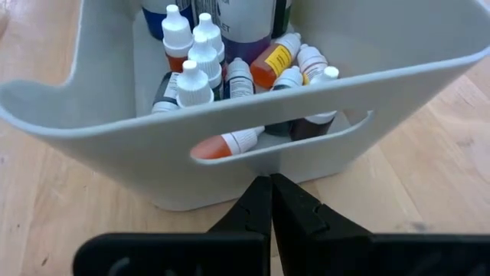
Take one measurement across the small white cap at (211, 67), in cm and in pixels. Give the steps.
True size ≈ 2.4 cm
Edge pixels: (193, 42), (221, 81)
Apparent size = √((221 - 193)² + (81 - 42)²) = 48 px
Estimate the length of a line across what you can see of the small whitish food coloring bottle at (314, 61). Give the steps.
True size ≈ 1.6 cm
Edge pixels: (299, 66), (324, 58)
Apparent size = √((324 - 299)² + (66 - 58)²) = 26 px
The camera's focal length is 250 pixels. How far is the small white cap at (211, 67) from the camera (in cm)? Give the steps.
Depth = focal length · true size / apparent size = 250 · 2.4 / 48 = 12.5 cm
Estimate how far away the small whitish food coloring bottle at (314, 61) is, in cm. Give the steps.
Depth = focal length · true size / apparent size = 250 · 1.6 / 26 = 15.4 cm
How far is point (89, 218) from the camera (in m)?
0.125
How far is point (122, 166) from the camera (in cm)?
7.4
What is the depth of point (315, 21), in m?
0.171
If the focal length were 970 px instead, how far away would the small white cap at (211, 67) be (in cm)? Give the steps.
Depth = focal length · true size / apparent size = 970 · 2.4 / 48 = 48.5 cm
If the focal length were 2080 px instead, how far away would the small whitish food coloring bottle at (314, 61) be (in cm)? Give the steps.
Depth = focal length · true size / apparent size = 2080 · 1.6 / 26 = 128.0 cm
